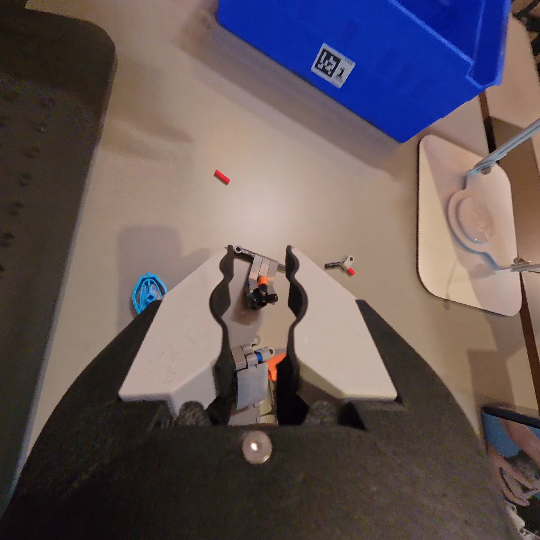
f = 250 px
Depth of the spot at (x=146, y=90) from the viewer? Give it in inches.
9.4 in
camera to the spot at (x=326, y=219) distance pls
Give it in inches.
10.8 in
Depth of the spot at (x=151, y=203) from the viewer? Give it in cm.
21.7 cm
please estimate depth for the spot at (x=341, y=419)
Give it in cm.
6.6 cm
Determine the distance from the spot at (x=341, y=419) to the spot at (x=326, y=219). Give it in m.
0.233 m
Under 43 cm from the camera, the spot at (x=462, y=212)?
yes
